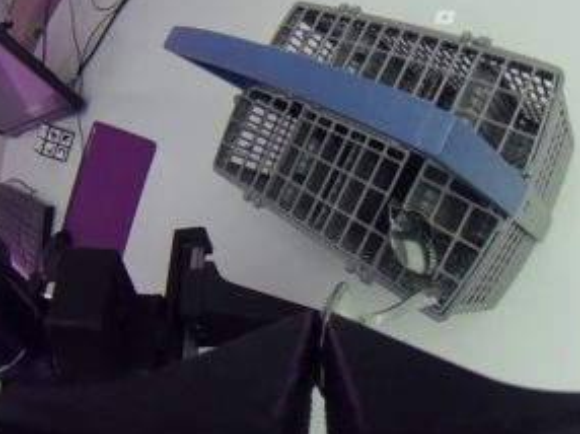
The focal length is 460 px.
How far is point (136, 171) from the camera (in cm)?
63.5
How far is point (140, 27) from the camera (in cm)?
74.8
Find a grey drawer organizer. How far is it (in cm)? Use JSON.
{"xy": [398, 116], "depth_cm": 15.8}
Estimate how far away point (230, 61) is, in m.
0.207
